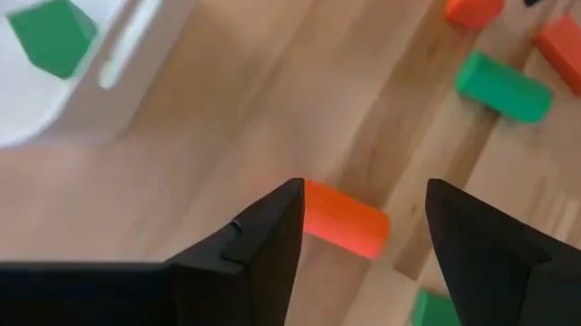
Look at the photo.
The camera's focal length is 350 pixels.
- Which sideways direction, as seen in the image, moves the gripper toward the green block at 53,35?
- Left.
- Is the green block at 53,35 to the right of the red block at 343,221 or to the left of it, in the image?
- Left.
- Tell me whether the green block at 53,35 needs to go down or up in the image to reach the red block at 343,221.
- Down.
